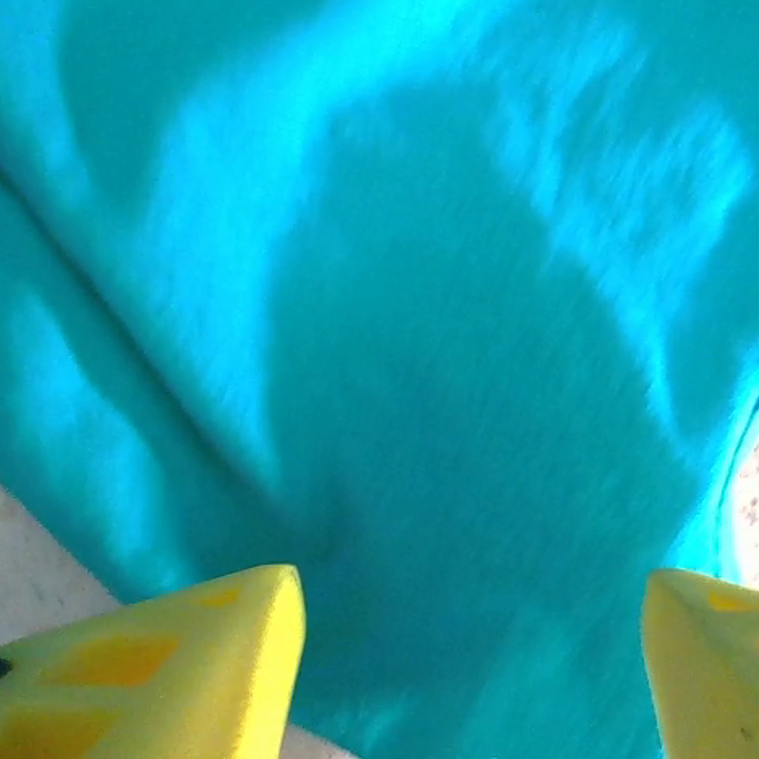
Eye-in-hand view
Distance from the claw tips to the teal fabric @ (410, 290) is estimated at 8cm.
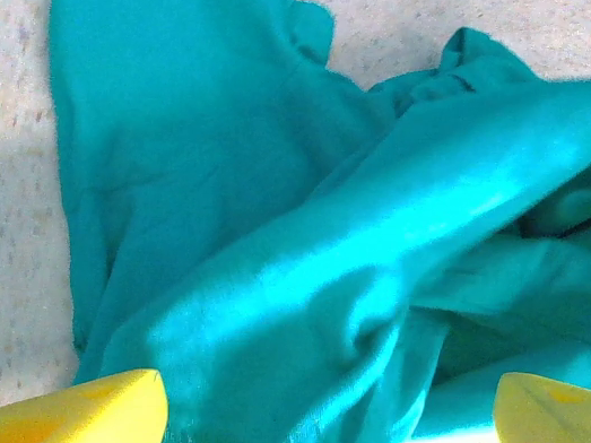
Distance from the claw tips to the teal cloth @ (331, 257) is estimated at 4cm.
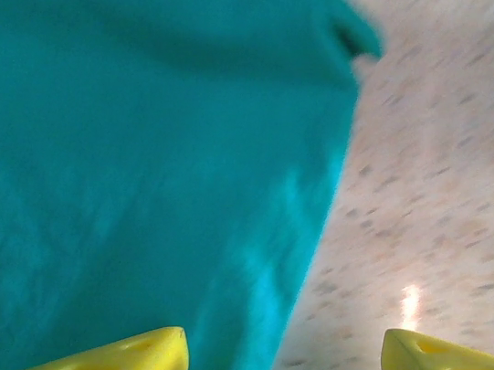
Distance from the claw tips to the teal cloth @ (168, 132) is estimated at 8cm.
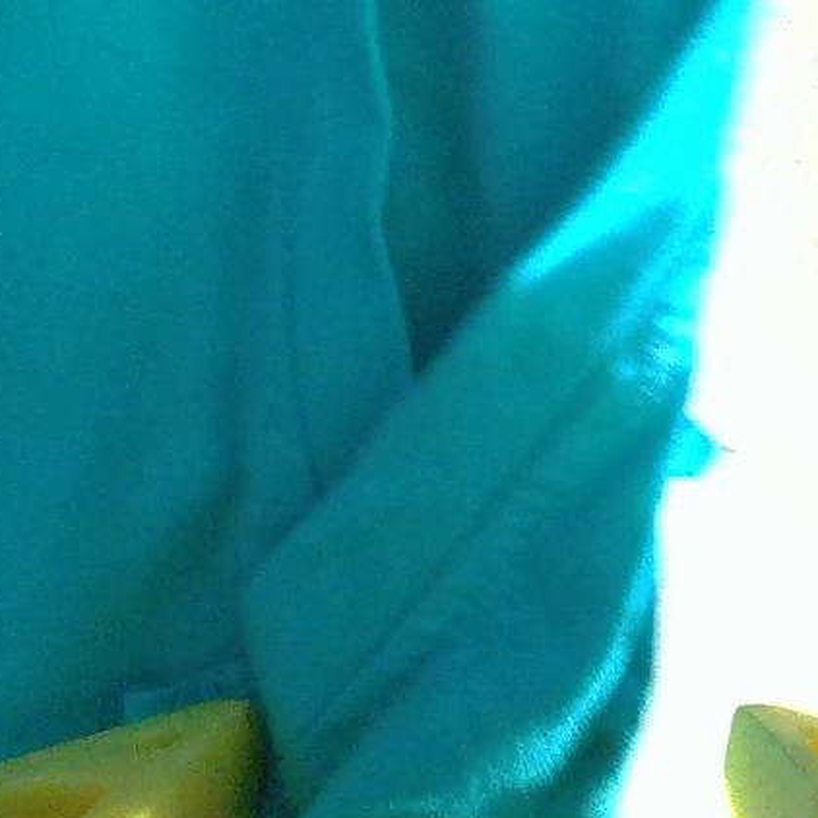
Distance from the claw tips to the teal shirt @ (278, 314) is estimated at 7cm.
